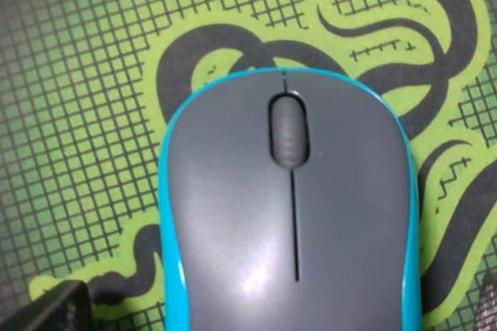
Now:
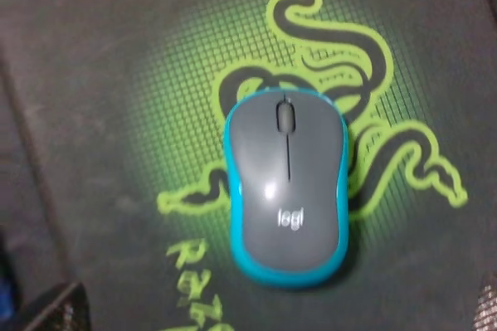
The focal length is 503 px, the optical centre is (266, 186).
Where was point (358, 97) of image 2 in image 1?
[424, 87]
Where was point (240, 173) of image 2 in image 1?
[186, 257]
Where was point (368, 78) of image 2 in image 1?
[445, 51]
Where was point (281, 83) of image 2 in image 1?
[278, 59]
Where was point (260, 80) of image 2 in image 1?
[237, 53]
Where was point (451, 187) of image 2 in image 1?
out of view
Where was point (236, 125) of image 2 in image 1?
[184, 146]
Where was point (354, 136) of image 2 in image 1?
[419, 163]
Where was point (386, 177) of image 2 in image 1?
[479, 245]
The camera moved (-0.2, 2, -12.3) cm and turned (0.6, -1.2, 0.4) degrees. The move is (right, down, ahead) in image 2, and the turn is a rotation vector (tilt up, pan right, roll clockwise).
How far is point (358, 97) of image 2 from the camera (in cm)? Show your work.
Match in image 1: (424, 87)
Lens distortion: small
Corrected for the turn = (424, 87) rotated by (-0.6, 1.2, -0.4) degrees = (435, 91)
Disparity in x = 435 - 358 = 77 px
Pixels from centre = 435 - 266 = 169 px
Depth = (focal length × move right - pixels from centre × move ahead) / disparity = (503 × (-0.2) - 169 × (-12.3)) / 77 = (-100.6 - (-2078.7)) / 77 = 1978.1 / 77 = 25.7 cm
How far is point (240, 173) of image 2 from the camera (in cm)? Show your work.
Match in image 1: (186, 257)
Lens distortion: small
Corrected for the turn = (186, 257) rotated by (-0.6, 1.2, -0.4) degrees = (197, 263)
Disparity in y = 263 - 173 = 90 px
Pixels from centre = 263 - 186 = 77 px
Depth = (focal length × move down - pixels from centre × move ahead) / disparity = (503 × 2 - 77 × (-12.3)) / 90 = (1006 - (-947.1)) / 90 = 1953.1 / 90 = 21.7 cm
